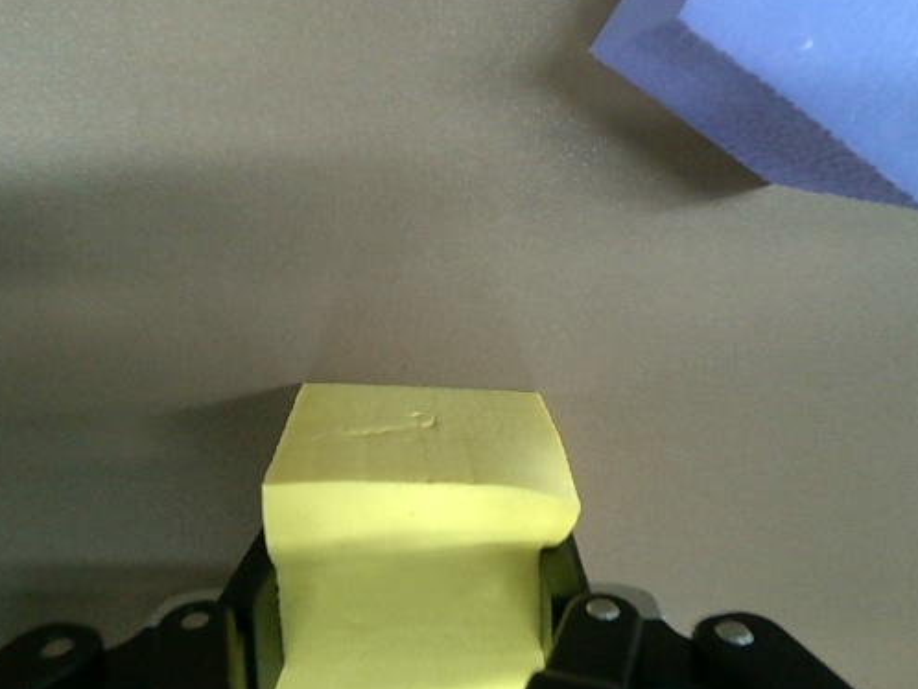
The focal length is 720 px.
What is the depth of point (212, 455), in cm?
18.8
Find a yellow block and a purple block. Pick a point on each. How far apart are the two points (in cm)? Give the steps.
Yellow block: at (415, 500), depth ~ 13.2 cm
Purple block: at (837, 11), depth ~ 11.8 cm
Gap in the image plane ~ 11.1 cm
Depth gap = 13.2 - 11.8 = 1.4 cm
Total distance = sqrt(gap in the image plane**2 + depth gap**2) = sqrt(11.1**2 + 1.4**2) = 11.2 cm
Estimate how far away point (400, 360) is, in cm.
18.7
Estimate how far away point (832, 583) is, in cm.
21.1
